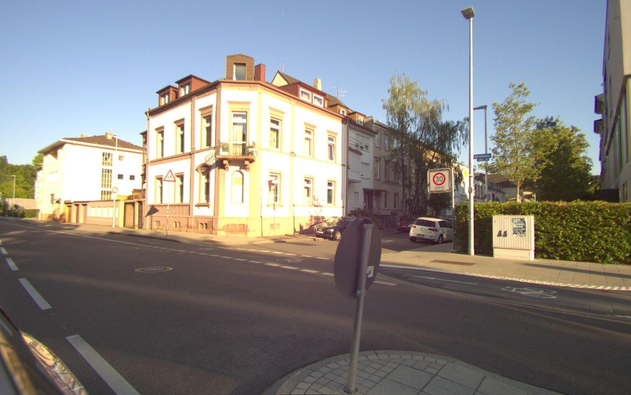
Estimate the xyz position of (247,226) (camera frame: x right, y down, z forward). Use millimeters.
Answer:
(-3897, 1820, 20277)

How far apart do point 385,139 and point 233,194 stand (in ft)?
93.8

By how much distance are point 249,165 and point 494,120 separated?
43.7ft

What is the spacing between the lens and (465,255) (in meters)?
11.9

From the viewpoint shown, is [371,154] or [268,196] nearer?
[268,196]

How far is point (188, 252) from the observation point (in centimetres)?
1208

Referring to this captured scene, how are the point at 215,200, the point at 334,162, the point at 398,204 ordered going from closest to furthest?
the point at 215,200 → the point at 334,162 → the point at 398,204

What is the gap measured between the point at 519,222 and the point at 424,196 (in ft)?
106

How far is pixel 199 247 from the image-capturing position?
49.8ft

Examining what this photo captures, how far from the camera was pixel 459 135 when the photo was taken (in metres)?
39.0

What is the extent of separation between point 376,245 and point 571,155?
1282cm

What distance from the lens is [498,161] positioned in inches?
482

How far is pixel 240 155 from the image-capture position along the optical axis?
2106cm

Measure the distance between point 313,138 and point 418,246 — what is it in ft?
37.7

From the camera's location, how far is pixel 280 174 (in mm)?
22222

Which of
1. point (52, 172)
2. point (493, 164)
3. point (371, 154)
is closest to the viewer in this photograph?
point (493, 164)

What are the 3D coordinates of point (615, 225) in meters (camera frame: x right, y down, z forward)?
(9.09, 0.86, 9.78)

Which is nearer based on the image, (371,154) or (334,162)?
(334,162)

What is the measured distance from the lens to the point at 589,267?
29.4ft

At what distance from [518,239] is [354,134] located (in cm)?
2583

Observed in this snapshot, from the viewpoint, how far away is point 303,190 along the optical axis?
2395 centimetres

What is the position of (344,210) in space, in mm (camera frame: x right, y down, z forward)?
(2908, 1186, 27685)

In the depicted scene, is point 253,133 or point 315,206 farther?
point 315,206
